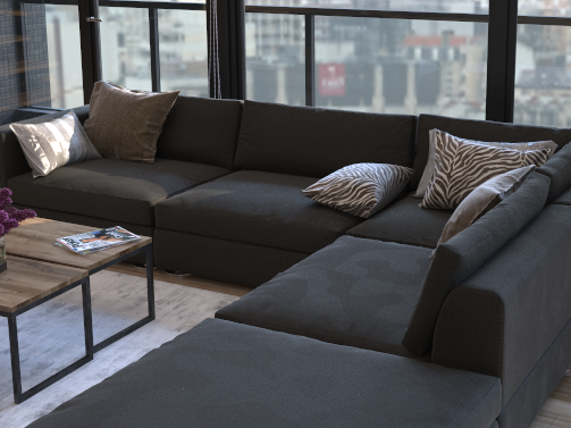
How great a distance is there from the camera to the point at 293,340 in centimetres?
307

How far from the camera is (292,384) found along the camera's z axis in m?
2.74

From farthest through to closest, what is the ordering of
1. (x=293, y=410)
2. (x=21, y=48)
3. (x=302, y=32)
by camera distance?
1. (x=21, y=48)
2. (x=302, y=32)
3. (x=293, y=410)

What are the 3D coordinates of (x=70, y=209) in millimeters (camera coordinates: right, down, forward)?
(-1027, -24, 4853)

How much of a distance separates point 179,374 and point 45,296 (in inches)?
35.1

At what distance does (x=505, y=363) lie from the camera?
9.42 feet

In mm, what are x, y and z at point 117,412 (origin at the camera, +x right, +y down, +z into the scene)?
(-425, 501, 2598)

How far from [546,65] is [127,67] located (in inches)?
102

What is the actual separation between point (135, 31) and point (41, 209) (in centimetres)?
154

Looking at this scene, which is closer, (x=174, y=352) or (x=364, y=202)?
(x=174, y=352)

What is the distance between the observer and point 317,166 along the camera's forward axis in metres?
4.88

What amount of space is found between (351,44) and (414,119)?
82cm

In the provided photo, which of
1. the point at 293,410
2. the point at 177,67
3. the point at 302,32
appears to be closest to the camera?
the point at 293,410

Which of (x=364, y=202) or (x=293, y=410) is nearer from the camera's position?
(x=293, y=410)

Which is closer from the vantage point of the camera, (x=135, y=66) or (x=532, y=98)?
(x=532, y=98)

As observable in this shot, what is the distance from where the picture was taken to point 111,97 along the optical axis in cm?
534

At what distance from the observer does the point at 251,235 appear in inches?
172

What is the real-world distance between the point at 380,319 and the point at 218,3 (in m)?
2.96

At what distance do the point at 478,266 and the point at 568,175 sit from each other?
3.31 ft

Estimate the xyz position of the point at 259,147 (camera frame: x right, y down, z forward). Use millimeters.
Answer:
(-131, -337, 5042)

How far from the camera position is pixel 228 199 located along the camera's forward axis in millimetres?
4519

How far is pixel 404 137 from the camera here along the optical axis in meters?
4.70

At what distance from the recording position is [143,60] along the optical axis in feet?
19.9
